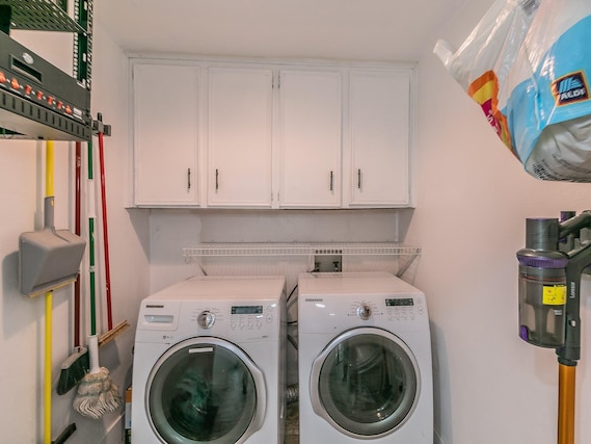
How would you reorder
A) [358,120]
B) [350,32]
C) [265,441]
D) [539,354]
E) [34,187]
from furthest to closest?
[358,120] > [350,32] > [265,441] > [34,187] > [539,354]

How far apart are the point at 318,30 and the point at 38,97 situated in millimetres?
1370

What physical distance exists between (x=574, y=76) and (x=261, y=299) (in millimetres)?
1321

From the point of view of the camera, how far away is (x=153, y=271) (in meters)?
2.16

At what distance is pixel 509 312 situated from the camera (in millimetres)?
1074

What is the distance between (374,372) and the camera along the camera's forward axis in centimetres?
145

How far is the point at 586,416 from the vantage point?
785mm

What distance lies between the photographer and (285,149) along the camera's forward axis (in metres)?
1.84

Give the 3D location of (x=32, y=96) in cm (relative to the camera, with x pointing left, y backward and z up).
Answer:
(61, -67, 29)

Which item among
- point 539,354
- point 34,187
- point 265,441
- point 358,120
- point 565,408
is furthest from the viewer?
point 358,120

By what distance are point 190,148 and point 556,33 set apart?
1772 mm

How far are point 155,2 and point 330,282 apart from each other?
174 centimetres

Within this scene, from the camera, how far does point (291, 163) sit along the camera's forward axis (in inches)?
72.9

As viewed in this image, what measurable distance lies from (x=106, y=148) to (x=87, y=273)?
70 cm

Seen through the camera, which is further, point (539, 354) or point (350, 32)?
point (350, 32)

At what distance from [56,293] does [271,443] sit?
3.87 feet

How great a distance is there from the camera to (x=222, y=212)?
2172mm

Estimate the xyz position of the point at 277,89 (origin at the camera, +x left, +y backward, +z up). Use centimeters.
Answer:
(11, -183, 85)

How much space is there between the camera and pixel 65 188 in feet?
4.26

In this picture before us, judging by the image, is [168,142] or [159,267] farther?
[159,267]

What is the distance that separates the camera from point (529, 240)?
0.68 metres

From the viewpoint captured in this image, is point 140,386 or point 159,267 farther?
point 159,267

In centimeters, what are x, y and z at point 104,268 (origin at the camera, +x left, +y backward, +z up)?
(105, -157, -26)
